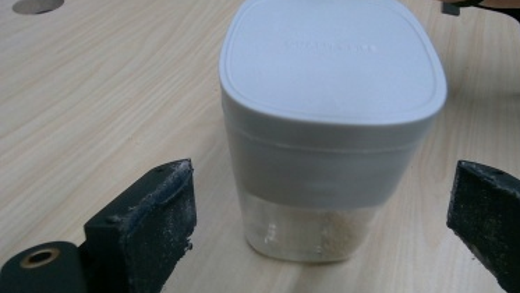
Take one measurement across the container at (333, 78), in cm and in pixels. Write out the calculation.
True size ~ 6.2 cm
Edge pixels: (226, 124), (430, 124)
Size in the image = 430 - 226 = 204 px
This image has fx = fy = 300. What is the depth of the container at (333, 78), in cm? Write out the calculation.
Distance from the camera = focal length * true size / size in the image = 300 * 6.2 / 204 = 9.1 cm
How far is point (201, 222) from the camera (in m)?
0.182
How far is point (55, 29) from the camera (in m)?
0.305
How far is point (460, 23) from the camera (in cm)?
35.9
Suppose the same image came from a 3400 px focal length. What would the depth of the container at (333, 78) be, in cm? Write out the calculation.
Distance from the camera = focal length * true size / size in the image = 3400 * 6.2 / 204 = 103.3 cm
